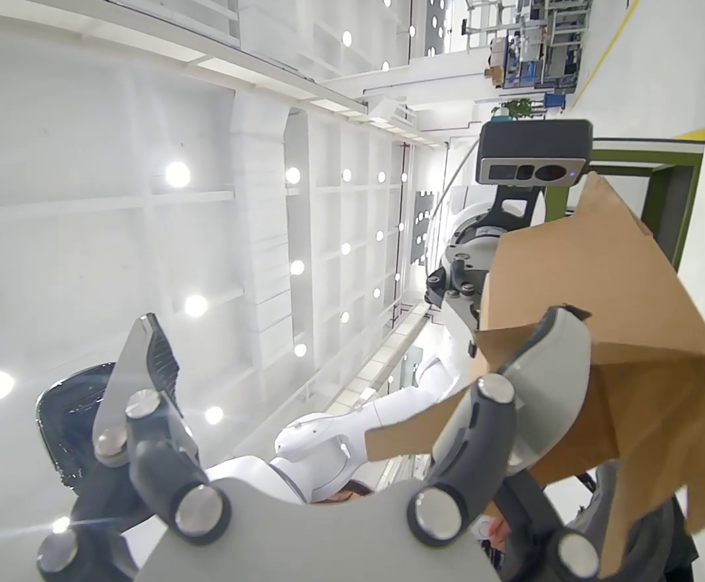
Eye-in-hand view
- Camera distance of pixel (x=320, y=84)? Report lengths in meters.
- 3.9 m
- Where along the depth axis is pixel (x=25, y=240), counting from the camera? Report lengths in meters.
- 2.4 m
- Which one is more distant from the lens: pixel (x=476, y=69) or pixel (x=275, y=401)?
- Pixel (x=275, y=401)
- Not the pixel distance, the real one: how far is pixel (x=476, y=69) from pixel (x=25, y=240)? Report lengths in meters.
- 4.7 m
